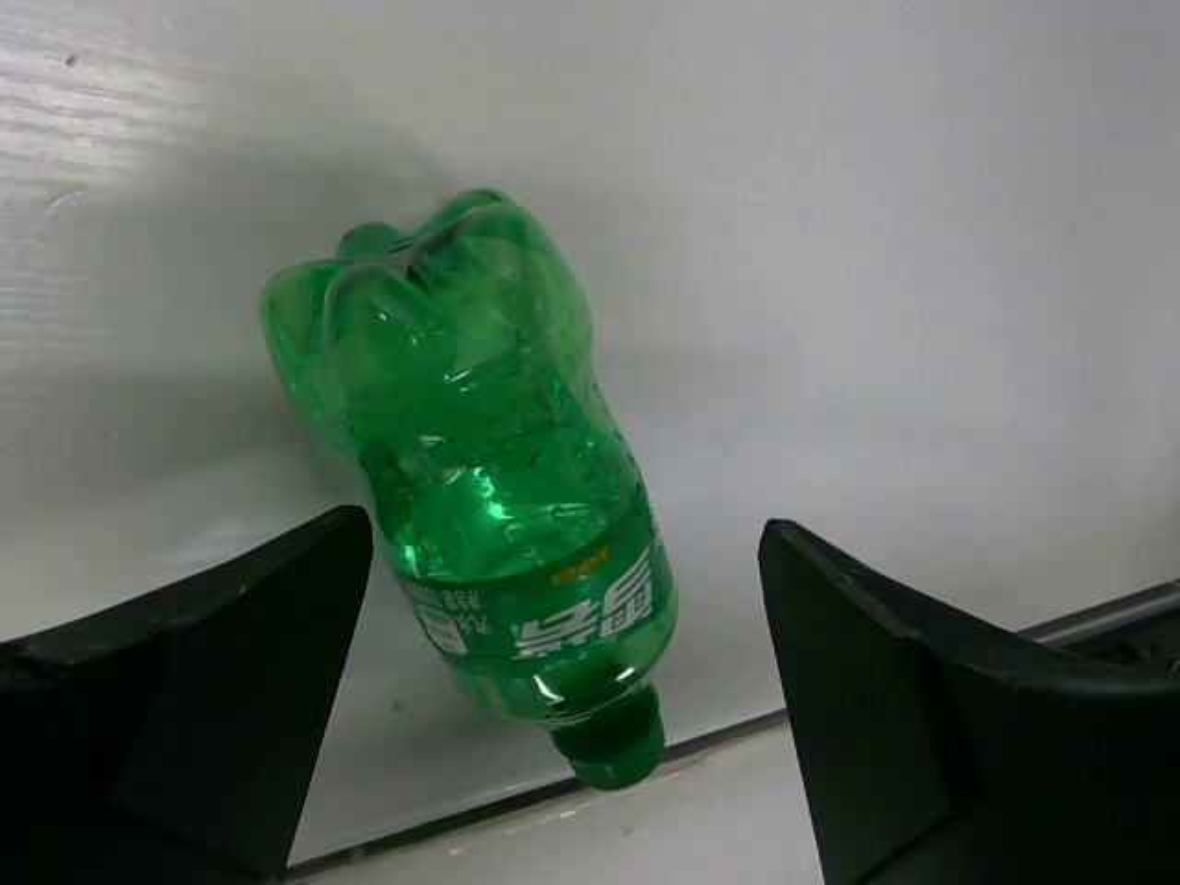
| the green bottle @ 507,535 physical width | 0.055 metres |
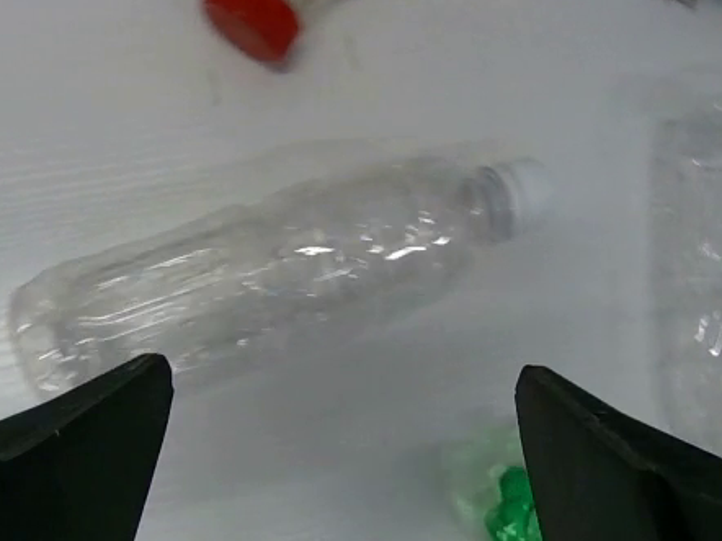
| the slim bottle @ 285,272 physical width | 0.058 metres |
